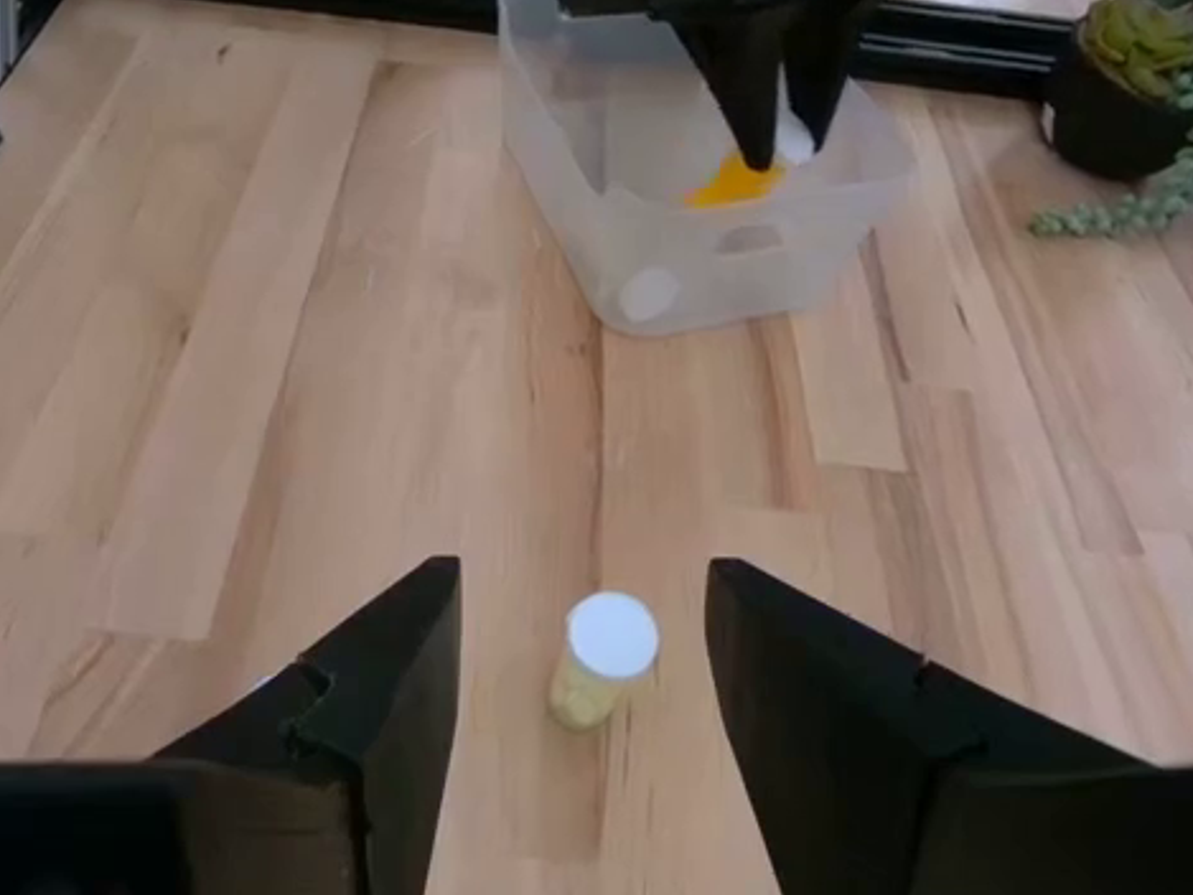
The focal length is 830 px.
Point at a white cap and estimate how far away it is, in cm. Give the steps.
Position in the image: (609, 621)
Edge pixels: (568, 636), (657, 636)
Size in the image = 657 - 568 = 89 px
Physical size ≈ 2.6 cm
Depth = focal length * physical size / size in the image = 830 * 2.6 / 89 = 24.2 cm
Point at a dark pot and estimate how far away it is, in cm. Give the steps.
Position in the image: (1117, 128)
Edge pixels: (1049, 87), (1171, 160)
Size in the image = sqrt((1171 - 1049)^2 + (160 - 87)^2) = 142 px
Physical size ≈ 7.8 cm
Depth = focal length * physical size / size in the image = 830 * 7.8 / 142 = 45.6 cm
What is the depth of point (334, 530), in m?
0.315
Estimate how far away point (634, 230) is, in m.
0.321
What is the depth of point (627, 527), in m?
0.327
